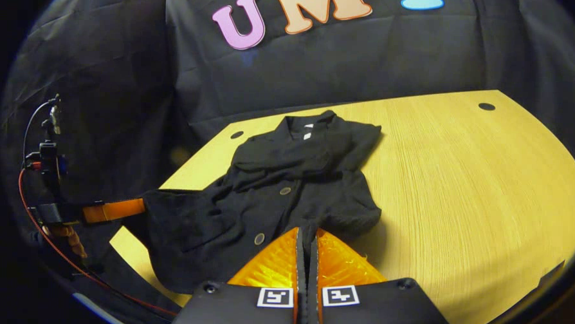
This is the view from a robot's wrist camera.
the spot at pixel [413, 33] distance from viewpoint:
53.2 centimetres
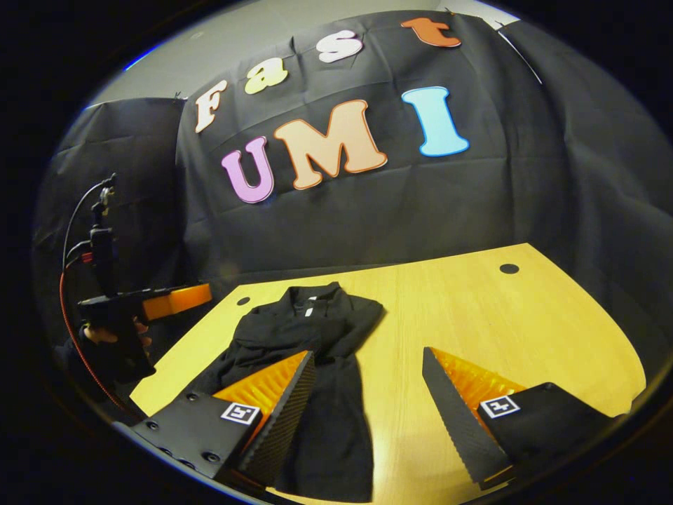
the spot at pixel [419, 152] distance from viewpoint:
66.7 centimetres
